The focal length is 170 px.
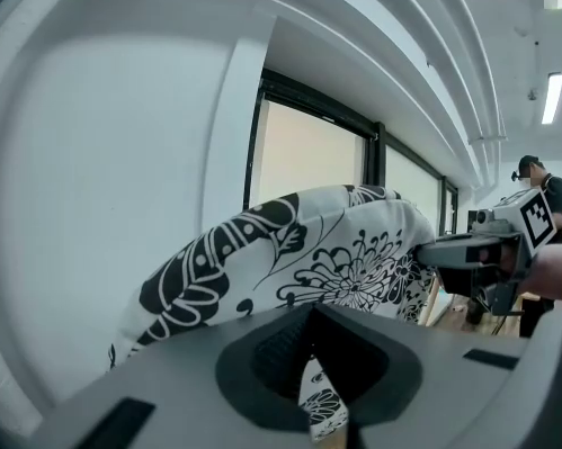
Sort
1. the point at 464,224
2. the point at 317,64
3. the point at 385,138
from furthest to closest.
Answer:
1. the point at 464,224
2. the point at 385,138
3. the point at 317,64

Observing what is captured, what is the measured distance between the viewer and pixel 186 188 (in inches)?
14.56

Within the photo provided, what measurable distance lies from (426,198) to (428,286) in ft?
6.695

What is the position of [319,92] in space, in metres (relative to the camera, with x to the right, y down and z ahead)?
(0.190, -0.740, 0.785)

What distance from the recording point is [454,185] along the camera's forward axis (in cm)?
199.9

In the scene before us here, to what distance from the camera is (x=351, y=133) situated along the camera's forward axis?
99.0 cm

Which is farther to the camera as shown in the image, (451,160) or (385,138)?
(451,160)

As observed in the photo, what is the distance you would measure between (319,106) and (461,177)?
252.8 centimetres

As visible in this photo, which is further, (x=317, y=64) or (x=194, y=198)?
(x=317, y=64)

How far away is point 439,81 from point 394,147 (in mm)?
630

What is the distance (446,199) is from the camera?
5.596 feet

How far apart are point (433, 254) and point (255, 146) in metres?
0.740

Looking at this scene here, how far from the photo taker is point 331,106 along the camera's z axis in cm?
82.0

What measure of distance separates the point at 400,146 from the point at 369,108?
57.7 cm

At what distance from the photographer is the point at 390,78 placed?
65.1 centimetres

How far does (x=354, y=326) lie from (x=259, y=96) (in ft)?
2.878

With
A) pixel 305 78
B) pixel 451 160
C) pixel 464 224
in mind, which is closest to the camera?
pixel 305 78

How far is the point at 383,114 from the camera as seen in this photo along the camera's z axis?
2.843 ft

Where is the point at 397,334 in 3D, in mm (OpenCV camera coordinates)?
(50, 51, 58)

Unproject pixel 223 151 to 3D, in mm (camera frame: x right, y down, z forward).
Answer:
(-138, -169, 378)

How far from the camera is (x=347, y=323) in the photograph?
0.078m

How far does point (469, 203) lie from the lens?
76.82 inches

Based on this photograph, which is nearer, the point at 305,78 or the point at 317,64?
the point at 317,64
